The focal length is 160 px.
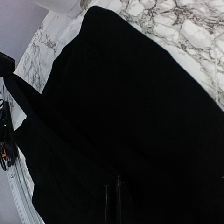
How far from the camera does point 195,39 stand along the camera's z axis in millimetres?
131

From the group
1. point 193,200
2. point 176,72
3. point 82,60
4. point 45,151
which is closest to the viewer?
point 193,200

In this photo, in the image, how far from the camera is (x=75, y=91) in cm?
20.0

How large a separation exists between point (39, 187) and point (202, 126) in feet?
0.832

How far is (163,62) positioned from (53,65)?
18.9 cm

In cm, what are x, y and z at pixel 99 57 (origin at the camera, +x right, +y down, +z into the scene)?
(-1.5, -6.7, 18.9)

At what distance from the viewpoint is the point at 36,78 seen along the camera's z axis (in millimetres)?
314

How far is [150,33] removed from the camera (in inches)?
6.40

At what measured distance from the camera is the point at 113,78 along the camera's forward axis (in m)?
0.172

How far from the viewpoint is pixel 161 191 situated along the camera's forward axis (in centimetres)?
12.3

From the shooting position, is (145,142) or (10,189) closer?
(145,142)

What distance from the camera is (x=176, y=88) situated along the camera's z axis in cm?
13.1

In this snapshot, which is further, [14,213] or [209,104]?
[14,213]

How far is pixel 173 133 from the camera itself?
0.127 meters

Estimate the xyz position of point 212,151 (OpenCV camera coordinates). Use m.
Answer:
(0.078, 0.031, 0.106)

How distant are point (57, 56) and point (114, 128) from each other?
192 mm

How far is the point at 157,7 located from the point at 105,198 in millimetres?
198
